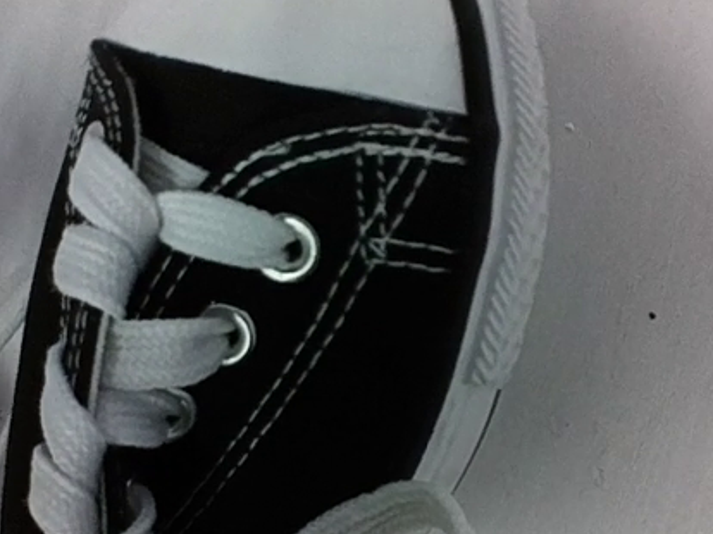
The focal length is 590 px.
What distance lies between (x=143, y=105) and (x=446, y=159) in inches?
1.76

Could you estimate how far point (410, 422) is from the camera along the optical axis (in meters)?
0.081

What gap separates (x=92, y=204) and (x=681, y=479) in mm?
105

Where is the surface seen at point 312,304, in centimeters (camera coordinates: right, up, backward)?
(-0.6, -0.5, -8.0)

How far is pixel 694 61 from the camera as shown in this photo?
95 mm

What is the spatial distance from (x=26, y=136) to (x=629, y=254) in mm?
157

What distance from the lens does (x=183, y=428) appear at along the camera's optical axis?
0.263 feet

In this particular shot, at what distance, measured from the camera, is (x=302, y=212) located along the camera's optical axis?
8.0 cm

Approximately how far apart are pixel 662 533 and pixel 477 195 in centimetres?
6.8

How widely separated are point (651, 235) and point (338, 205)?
0.184 ft

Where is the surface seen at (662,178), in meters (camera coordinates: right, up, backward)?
(0.054, 0.017, -0.095)

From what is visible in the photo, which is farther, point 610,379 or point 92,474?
point 610,379

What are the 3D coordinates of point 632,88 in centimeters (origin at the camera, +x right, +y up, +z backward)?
(5.0, 3.4, -9.8)

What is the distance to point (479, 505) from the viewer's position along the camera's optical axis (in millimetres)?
100

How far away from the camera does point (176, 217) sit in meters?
0.077

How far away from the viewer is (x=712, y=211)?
0.092 m

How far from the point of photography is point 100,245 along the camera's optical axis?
7.4 cm

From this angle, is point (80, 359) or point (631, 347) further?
point (631, 347)

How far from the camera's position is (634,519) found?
9.0cm

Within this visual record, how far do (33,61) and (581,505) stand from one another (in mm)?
183
